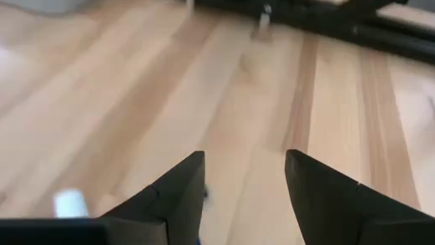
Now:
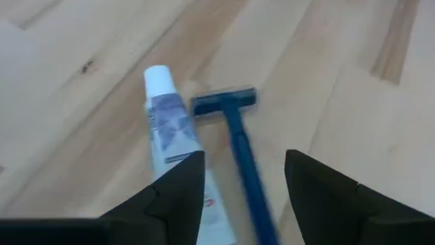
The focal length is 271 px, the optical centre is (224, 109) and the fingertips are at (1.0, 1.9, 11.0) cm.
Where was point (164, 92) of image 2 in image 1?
[75, 215]
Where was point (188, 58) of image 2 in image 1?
[104, 174]
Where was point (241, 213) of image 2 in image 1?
out of view
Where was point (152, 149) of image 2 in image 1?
out of view
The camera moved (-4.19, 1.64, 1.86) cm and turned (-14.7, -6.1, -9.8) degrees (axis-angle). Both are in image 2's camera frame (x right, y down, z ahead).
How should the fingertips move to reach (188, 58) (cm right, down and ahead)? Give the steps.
Same point in image 1: (104, 174)
Lens distortion: small
Corrected for the turn = (104, 174) rotated by (14.7, 6.1, 9.8) degrees = (136, 85)
Shift in x = 136 - 188 = -52 px
Pixels from centre = 136 - 224 = -88 px
Depth = (focal length × move right - pixels from centre × move ahead) / shift = (271 × (-4.19) - (-88) × 1.86) / (-52) = (-1135.49 - (-163.68)) / (-52) = -971.81 / (-52) = 18.7 cm
Right of the camera = (x - centre x) × depth / focal length = (188 - 224) × 18.7 / 271 = -2.5 cm
Down from the camera = (y - centre y) × depth / focal length = (58 - 109) × 18.7 / 271 = -3.5 cm
Offset = (right, down, depth) - fingertips = (-2.5, -3.5, 18.7) - (1.0, 1.9, 11.0) = (-3.5, -5.4, 7.7) cm
Between the fingers? no
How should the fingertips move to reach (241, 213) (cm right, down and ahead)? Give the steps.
Same point in image 1: out of view, so can't triangulate
Estimated depth ≈ 14.1 cm
Right of the camera = (x - centre x) × depth / focal length = (241 - 224) × 14.1 / 271 = 0.9 cm
Down from the camera = (y - centre y) × depth / focal length = (213 - 109) × 14.1 / 271 = 5.4 cm
Offset = (right, down, depth) - fingertips = (0.9, 5.4, 14.1) - (1.0, 1.9, 11.0) = (-0.1, 3.5, 3.1) cm
Between the fingers? no
